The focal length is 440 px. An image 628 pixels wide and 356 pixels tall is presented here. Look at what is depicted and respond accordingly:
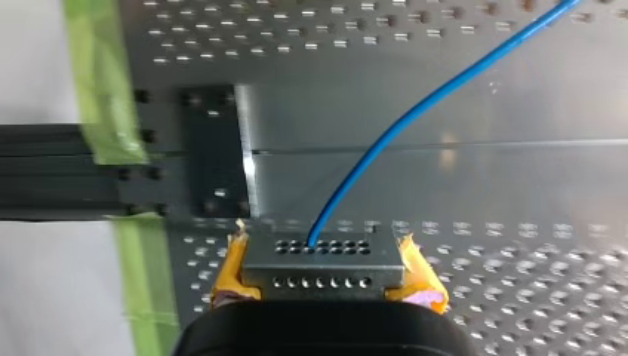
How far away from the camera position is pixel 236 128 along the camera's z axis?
0.325 m

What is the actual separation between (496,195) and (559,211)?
0.123ft

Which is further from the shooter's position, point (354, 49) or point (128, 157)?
point (128, 157)

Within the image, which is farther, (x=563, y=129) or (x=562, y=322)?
(x=562, y=322)

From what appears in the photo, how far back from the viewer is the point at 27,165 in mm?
404

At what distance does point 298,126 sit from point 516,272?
176 millimetres

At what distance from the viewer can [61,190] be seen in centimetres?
39.9

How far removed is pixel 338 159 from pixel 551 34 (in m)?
0.148

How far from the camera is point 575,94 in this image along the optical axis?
262 millimetres

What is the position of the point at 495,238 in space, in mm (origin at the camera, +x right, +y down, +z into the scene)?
(118, 31, 293)

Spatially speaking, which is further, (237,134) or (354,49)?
(237,134)

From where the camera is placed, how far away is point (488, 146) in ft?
0.927

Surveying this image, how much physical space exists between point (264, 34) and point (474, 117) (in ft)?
0.495

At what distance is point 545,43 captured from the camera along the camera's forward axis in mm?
261

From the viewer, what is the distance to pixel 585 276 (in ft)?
0.927

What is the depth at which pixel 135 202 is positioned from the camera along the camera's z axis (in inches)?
14.59

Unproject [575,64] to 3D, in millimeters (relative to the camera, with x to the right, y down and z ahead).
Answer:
(150, -73, 259)
